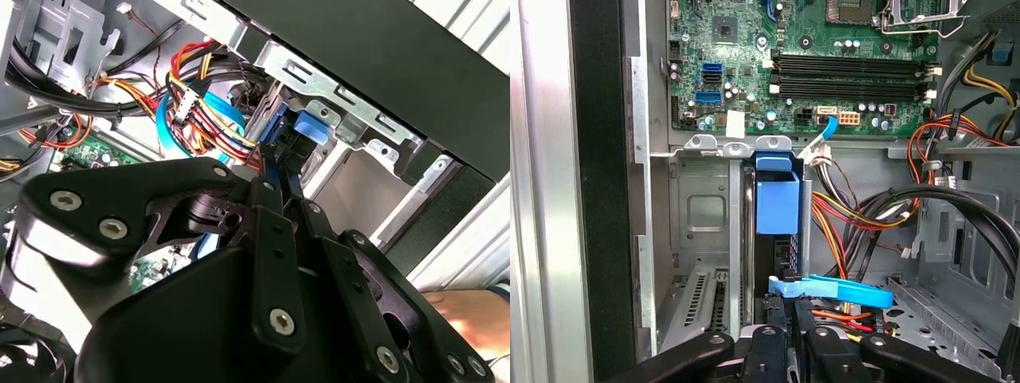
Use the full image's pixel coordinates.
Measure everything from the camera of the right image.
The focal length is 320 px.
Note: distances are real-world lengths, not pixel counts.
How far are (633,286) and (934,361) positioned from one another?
0.119 meters

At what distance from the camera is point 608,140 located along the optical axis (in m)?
0.129

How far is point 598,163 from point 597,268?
0.045 metres

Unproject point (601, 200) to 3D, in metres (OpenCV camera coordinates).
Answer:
(-0.069, 0.002, 0.132)

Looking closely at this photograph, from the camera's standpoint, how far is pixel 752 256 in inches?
6.46

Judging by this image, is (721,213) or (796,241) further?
(721,213)

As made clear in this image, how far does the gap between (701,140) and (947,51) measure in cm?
28.4

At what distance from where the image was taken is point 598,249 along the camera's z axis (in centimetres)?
13.4

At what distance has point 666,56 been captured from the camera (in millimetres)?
270

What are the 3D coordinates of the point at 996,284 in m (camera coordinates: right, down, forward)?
(0.168, 0.064, 0.227)

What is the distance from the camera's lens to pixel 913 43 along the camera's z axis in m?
0.290

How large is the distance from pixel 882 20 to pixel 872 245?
0.213 m

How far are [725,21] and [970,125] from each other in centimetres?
23.0

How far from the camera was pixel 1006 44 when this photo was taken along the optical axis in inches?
12.11

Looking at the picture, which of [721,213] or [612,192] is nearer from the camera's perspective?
[612,192]

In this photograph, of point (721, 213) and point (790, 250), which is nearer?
point (790, 250)

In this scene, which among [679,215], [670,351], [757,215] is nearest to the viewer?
[670,351]

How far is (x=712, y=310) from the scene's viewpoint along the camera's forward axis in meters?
0.231

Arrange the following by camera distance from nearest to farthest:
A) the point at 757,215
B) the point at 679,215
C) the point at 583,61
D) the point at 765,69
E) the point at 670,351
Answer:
the point at 670,351, the point at 583,61, the point at 757,215, the point at 765,69, the point at 679,215

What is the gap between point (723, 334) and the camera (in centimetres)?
10.8

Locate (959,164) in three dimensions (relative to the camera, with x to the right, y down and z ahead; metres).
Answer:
(0.165, -0.026, 0.265)

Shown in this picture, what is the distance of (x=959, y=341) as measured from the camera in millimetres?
216

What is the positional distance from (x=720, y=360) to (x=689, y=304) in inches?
5.80
